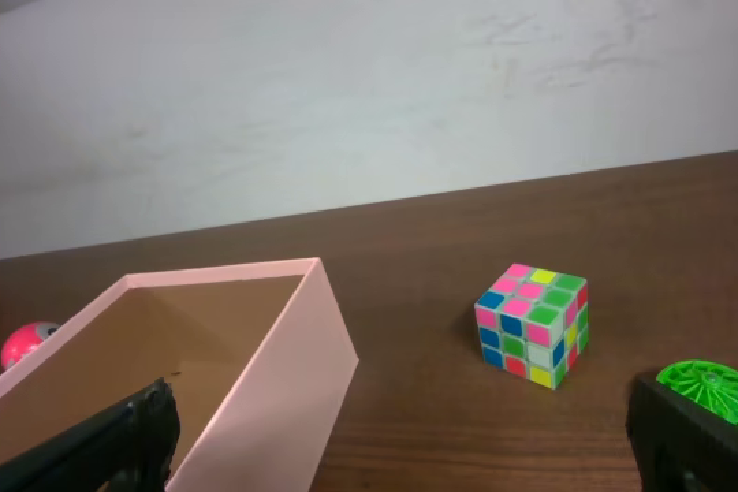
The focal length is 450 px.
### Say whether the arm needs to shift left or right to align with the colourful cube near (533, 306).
I'm going with right.

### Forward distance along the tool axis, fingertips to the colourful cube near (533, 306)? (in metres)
Still 0.174 metres.

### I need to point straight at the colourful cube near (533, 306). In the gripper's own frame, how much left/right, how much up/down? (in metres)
It's 0.092 metres to the right and 0.085 metres down.

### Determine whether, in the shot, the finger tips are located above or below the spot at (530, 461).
In the shot, the finger tips are above the spot at (530, 461).

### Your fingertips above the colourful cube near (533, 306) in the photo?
No.

